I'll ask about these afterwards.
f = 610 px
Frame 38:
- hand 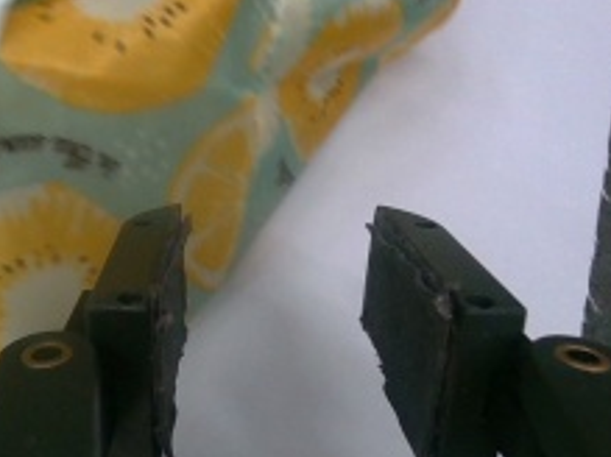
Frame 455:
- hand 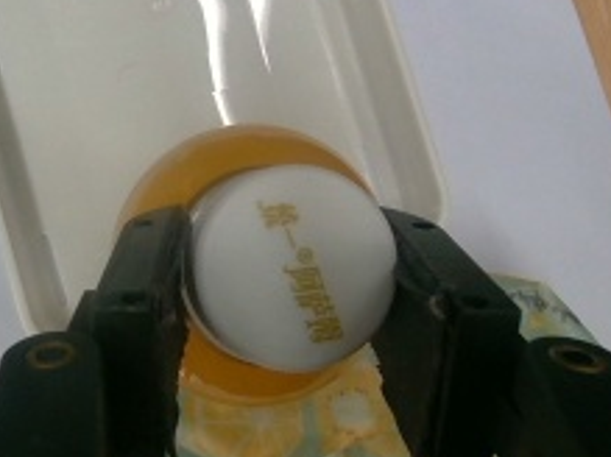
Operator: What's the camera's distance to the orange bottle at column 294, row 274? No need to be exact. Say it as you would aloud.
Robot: Nine centimetres.
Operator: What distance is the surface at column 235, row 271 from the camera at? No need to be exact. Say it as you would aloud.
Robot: Nine centimetres.
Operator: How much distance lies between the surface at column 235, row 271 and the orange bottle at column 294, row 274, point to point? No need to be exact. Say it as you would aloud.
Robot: One centimetre.
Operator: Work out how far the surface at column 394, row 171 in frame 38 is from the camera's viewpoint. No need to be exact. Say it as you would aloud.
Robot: Nineteen centimetres.
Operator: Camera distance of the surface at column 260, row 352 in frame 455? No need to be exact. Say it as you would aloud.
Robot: Nine centimetres.
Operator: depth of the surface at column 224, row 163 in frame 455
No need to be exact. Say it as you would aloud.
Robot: Twelve centimetres.
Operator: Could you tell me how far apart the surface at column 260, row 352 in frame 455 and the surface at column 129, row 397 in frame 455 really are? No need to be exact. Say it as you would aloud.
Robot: Two centimetres.
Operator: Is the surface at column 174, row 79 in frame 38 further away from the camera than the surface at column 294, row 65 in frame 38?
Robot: No.
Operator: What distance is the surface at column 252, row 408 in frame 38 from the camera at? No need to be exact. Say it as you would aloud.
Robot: Fourteen centimetres.
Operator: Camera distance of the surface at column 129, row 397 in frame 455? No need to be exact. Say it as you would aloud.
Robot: Seven centimetres.
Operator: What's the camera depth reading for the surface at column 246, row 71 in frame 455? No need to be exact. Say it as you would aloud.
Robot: Thirty-two centimetres.
